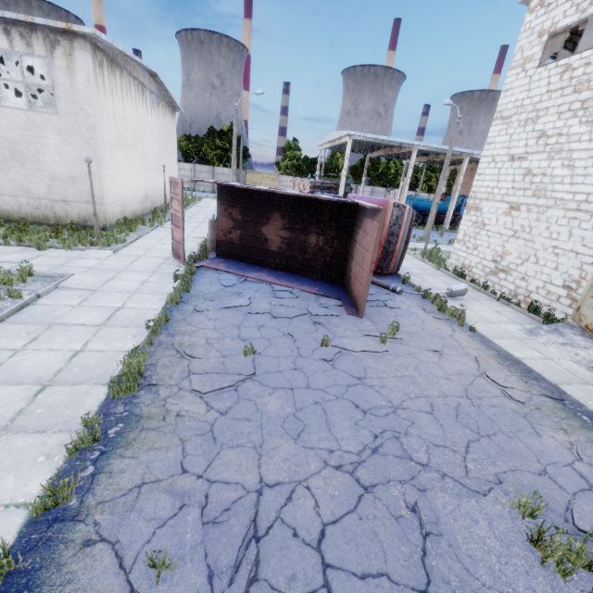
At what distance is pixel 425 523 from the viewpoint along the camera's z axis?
11.4 feet

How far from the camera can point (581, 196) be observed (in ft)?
31.0

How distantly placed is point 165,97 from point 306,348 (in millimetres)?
26176

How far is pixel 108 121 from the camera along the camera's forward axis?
47.6 ft

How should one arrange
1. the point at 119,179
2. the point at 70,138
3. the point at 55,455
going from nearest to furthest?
the point at 55,455 < the point at 70,138 < the point at 119,179

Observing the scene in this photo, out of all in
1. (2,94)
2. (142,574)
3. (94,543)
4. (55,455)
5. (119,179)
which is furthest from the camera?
(2,94)

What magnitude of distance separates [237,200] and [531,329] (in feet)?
35.7

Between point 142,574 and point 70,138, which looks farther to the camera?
point 70,138

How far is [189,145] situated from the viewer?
147 feet

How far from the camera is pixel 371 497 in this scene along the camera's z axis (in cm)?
372

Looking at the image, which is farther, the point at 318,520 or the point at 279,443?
the point at 279,443

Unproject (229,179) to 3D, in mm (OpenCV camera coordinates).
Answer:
(-10195, -17789, 45000)

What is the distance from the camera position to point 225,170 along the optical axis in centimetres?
4447

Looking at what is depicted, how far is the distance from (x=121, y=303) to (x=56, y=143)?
35.5 feet

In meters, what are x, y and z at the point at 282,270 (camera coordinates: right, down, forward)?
(-0.56, -1.03, 11.62)

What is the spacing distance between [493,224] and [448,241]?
11905 millimetres

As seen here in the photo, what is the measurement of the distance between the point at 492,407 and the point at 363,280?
4.19 m

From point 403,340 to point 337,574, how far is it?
5.57 meters

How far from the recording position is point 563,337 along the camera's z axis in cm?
869

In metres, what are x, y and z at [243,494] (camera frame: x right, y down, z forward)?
(-0.64, 2.38, 3.57)

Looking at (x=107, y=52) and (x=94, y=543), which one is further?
(x=107, y=52)

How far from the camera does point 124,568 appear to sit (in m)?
2.80

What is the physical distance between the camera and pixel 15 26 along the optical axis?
1165cm
